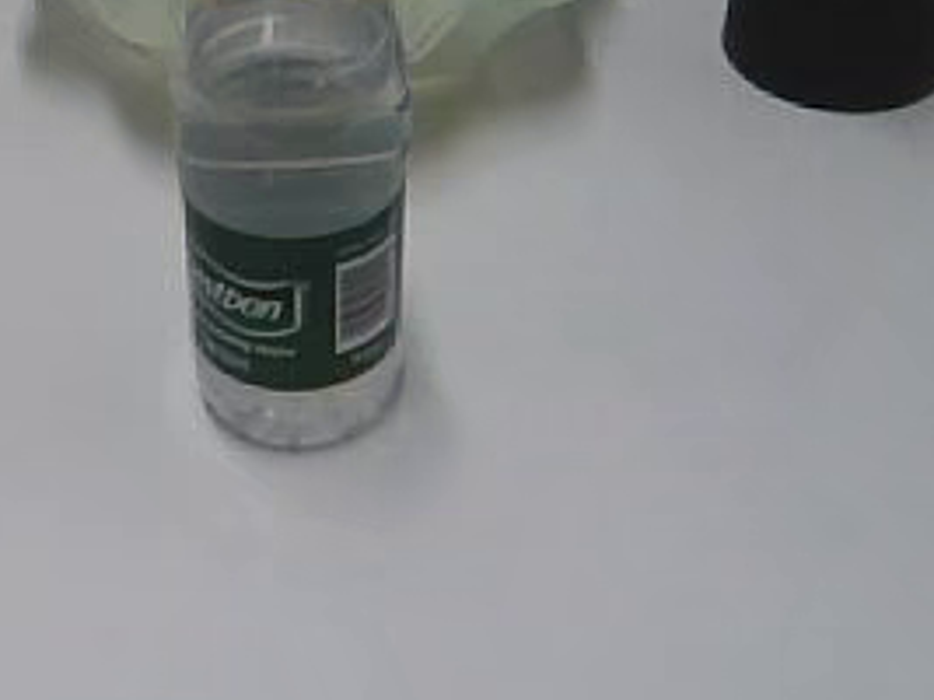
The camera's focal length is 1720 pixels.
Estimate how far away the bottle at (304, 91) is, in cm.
41.1
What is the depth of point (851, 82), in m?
0.573
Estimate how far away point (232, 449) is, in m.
0.479
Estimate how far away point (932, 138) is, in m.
0.568
